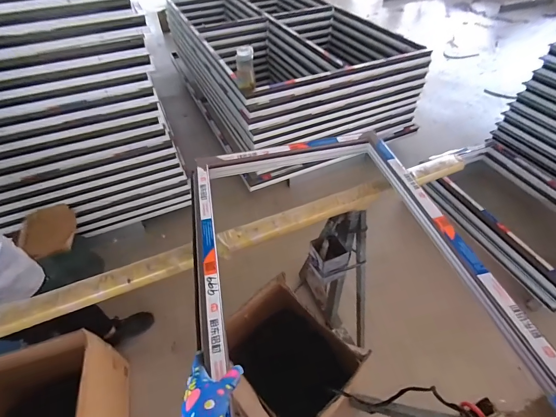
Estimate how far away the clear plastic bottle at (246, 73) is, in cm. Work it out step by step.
Edge pixels: (243, 45), (246, 95)
True size ≈ 25.4 cm
Apparent size = √((246 − 243)² + (95 − 45)²) = 50 px
Focal length ≈ 300 px
Distance from the camera = focal length × true size ÷ apparent size = 300 × 25.4 ÷ 50 = 152.4 cm
